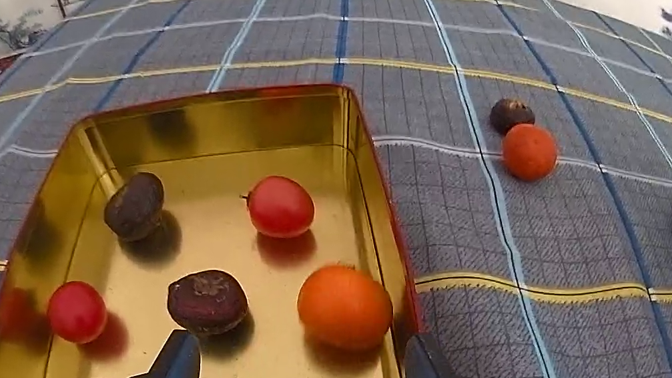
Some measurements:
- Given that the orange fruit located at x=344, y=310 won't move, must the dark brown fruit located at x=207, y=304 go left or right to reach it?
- right
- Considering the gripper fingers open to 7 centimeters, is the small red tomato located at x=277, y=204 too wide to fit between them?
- no
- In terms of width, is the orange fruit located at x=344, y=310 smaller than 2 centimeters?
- no
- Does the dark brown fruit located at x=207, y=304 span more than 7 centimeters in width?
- no
